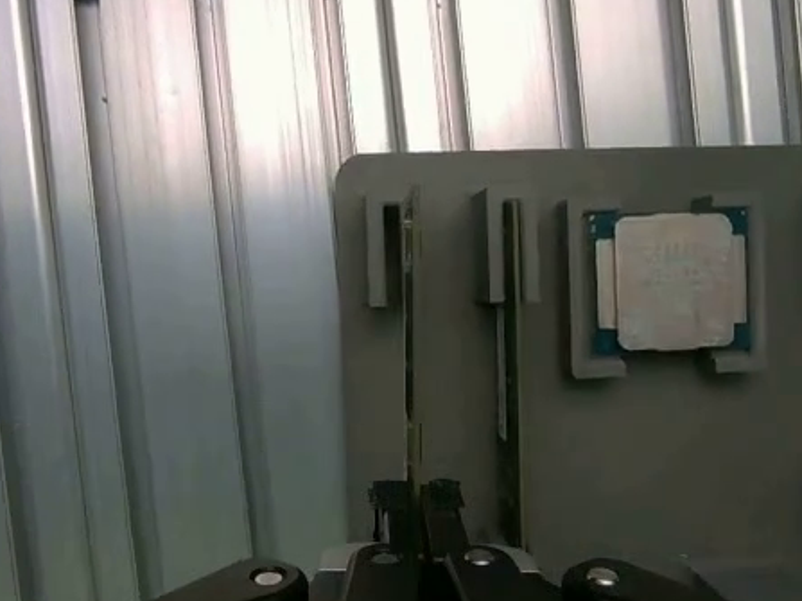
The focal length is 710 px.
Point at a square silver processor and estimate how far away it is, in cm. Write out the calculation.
Location: (671, 296)
Endpoints: (599, 285), (742, 279)
Span in pixels = sqrt((742 - 599)^2 + (285 - 279)^2) = 143 px
Real span ≈ 4.7 cm
Depth = focal length * real span / span in pixels = 710 * 4.7 / 143 = 23.3 cm
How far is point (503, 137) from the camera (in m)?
0.240
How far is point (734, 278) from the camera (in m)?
0.225
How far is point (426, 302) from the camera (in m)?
0.234
